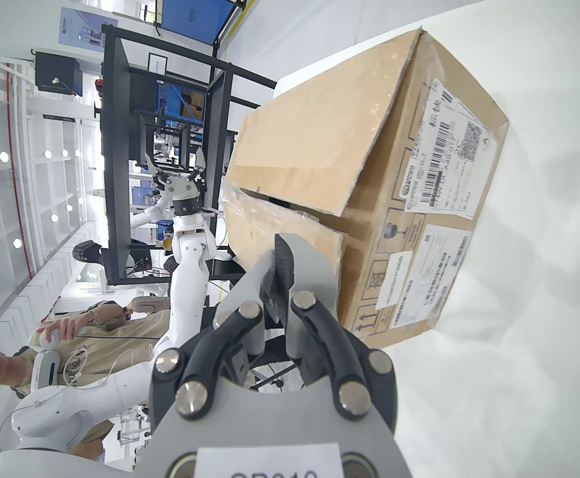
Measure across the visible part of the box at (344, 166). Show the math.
Real size ≈ 33.5 cm
Endpoints: (242, 124), (476, 221)
Apparent size = √((476 - 242)² + (221 - 124)²) = 253 px
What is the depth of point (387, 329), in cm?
20.2
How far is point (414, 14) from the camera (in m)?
0.833
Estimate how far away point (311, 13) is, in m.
1.447
